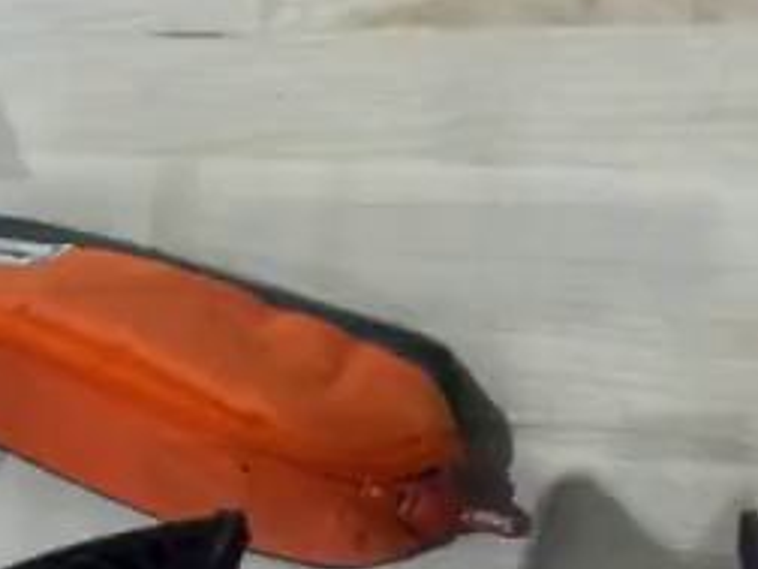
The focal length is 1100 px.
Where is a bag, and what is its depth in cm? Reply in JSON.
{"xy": [178, 383], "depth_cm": 30.7}
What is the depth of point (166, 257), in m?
0.407
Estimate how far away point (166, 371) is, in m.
0.308
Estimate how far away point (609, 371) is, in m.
0.358
